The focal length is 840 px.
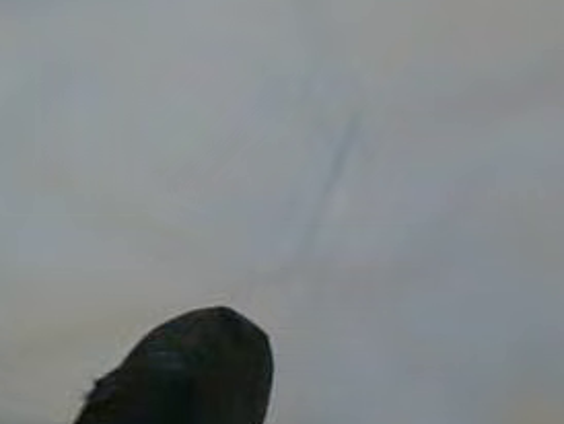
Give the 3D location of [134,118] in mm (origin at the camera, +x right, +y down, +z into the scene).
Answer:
(-33, -21, 204)

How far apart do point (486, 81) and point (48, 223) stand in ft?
0.34

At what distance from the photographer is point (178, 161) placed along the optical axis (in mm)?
195

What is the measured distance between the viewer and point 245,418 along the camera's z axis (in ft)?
0.31

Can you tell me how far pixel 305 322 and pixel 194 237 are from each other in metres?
0.03

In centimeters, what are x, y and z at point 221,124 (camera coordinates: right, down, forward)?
(-1.3, -1.9, 19.6)

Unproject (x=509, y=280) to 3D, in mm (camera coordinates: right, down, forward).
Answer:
(46, 14, 166)

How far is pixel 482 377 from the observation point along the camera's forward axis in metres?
0.16

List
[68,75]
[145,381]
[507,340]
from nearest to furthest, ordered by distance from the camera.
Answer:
[145,381]
[507,340]
[68,75]

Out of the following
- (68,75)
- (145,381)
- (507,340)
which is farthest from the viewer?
(68,75)

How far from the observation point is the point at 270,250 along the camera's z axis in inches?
7.06

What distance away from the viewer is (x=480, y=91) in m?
0.18

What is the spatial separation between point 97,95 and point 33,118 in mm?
16

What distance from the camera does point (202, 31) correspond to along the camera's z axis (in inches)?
8.24

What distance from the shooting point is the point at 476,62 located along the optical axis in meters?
0.18

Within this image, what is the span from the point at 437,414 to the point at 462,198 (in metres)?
0.05

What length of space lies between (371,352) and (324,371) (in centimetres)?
1.0

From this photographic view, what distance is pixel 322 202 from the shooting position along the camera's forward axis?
7.12 inches

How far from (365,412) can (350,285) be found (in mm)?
26

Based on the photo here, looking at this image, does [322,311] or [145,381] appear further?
[322,311]

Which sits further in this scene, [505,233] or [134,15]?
[134,15]

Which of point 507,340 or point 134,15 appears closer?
point 507,340

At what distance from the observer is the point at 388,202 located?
0.581ft
